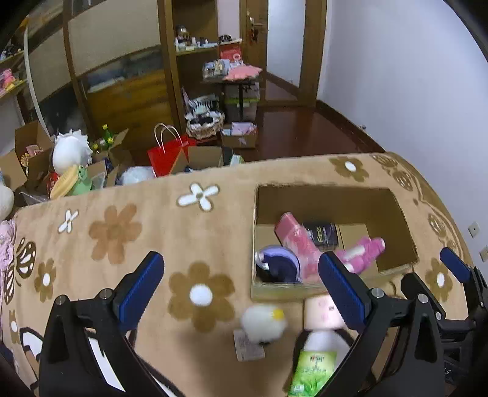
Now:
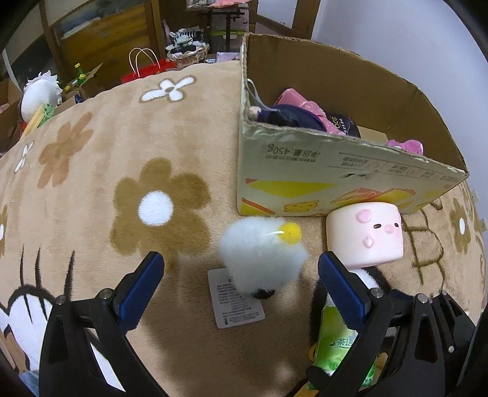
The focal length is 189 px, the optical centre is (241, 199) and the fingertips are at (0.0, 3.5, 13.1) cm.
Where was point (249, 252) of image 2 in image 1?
[256, 324]
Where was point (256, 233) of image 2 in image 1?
[259, 315]
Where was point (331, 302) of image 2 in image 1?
[305, 348]
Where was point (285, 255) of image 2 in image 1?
[274, 326]
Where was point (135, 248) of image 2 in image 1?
[187, 317]
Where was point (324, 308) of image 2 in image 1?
[300, 352]
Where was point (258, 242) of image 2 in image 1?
[261, 319]
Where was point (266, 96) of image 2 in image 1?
[271, 218]
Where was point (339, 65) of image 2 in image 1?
[322, 194]
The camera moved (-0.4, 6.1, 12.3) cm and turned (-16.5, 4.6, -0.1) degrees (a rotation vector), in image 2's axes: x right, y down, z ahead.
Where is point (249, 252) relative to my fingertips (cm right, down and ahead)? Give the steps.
In image 1: (256, 324)
Lens distortion: too large to triangulate
Depth by eye ≈ 11.1 cm
Right of the camera = (x - centre x) * depth / focal length = (249 - 241) * 11.1 / 189 = 0.5 cm
Down from the camera = (y - centre y) * depth / focal length = (252 - 199) * 11.1 / 189 = 3.1 cm
Offset = (right, down, depth) - fingertips = (0.5, 3.1, 11.1) - (0.0, 3.5, 13.1) = (0.5, -0.4, -2.0) cm
Between the fingers? yes
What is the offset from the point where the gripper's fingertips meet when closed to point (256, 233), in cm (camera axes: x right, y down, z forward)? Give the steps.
In image 1: (259, 315)
Lens distortion: too large to triangulate
Depth by eye ≈ 11.8 cm
Right of the camera = (x - centre x) * depth / focal length = (256 - 241) * 11.8 / 189 = 0.9 cm
Down from the camera = (y - centre y) * depth / focal length = (233 - 199) * 11.8 / 189 = 2.1 cm
Offset = (right, down, depth) - fingertips = (0.9, 2.1, 11.8) - (0.0, 3.5, 13.1) = (0.9, -1.4, -1.3) cm
Between the fingers? maybe
